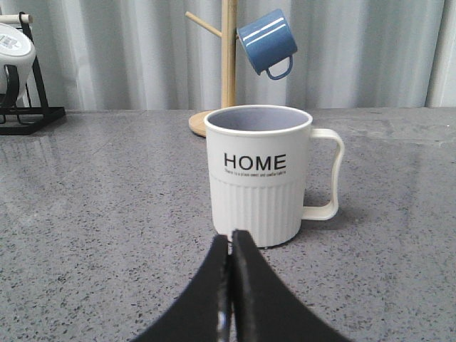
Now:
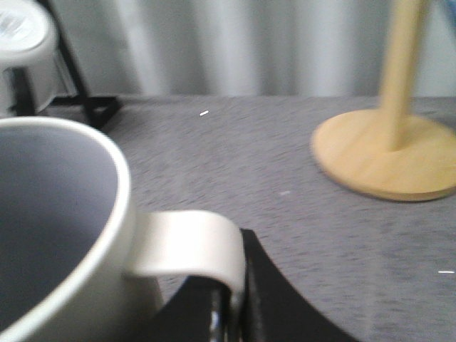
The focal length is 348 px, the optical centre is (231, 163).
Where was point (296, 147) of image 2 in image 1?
[181, 127]
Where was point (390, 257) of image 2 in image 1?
hidden
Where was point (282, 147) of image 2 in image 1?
[173, 127]
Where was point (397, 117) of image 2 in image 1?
[226, 100]
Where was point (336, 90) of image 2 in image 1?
[212, 107]
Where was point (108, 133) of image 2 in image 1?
[57, 124]
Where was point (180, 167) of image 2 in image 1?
[108, 134]
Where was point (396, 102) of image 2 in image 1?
[224, 92]
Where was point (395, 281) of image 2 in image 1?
hidden
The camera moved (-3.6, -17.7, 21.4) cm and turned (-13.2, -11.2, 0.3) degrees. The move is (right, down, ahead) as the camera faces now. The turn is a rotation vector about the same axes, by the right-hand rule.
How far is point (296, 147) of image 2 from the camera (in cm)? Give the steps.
Match in image 1: (181, 127)
Lens distortion: small
Without the rotation = (181, 127) rotated by (13.2, 11.2, -0.3) degrees = (248, 43)
Disparity in y = 43 - 147 = -104 px
Pixels from centre = 43 - 163 = -120 px
Depth = (focal length * move down - pixels from centre * move ahead) / disparity = (348 * (-17.7) - (-120) * 21.4) / (-104) = (-6159.6 - (-2568)) / (-104) = -3591.6 / (-104) = 34.5 cm
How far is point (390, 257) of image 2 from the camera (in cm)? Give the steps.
Match in image 1: hidden, so can't triangulate
Estimated depth: about 22.4 cm
